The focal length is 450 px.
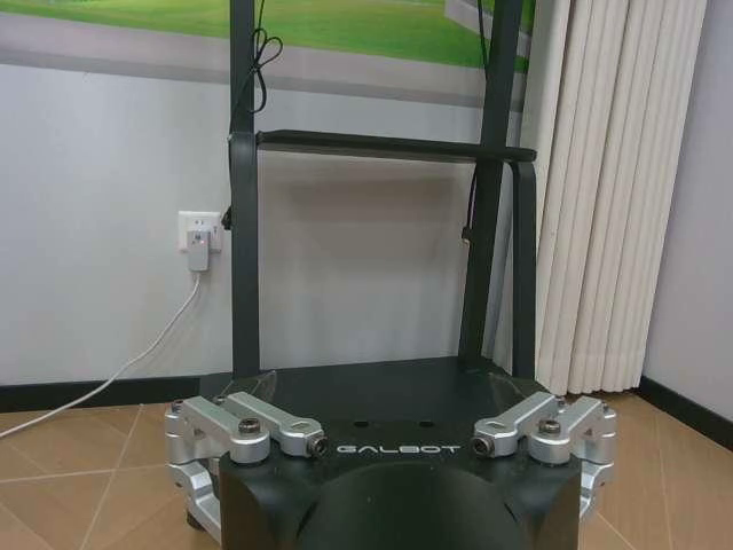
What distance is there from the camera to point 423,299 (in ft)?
3.677

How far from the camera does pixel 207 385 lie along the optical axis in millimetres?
923

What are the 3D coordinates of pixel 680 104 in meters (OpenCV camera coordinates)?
(0.714, -0.391, 0.991)

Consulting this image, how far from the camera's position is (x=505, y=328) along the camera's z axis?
42.82 inches

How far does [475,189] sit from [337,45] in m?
0.422

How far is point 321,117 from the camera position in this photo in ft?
3.137

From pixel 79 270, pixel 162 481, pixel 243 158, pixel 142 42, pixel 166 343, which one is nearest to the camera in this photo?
pixel 243 158

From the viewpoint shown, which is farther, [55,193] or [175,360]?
[175,360]

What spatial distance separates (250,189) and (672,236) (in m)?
1.002

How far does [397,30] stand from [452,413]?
0.801 metres

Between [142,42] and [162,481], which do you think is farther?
[142,42]

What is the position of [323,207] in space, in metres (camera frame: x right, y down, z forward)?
(-0.083, -0.160, 1.004)

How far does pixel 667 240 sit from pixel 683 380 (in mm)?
341

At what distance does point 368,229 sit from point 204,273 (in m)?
0.377

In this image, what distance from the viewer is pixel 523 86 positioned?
3.387ft

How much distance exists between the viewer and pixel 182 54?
0.863m

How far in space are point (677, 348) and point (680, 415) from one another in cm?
15.7

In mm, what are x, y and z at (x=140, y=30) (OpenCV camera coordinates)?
(-416, -470, 837)

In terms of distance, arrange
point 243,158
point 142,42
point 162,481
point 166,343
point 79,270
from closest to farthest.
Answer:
1. point 243,158
2. point 162,481
3. point 142,42
4. point 79,270
5. point 166,343

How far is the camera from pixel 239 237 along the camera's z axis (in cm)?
70.4

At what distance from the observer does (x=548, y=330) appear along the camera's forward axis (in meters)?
1.034

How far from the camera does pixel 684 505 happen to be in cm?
78.5

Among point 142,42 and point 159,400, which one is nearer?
point 142,42
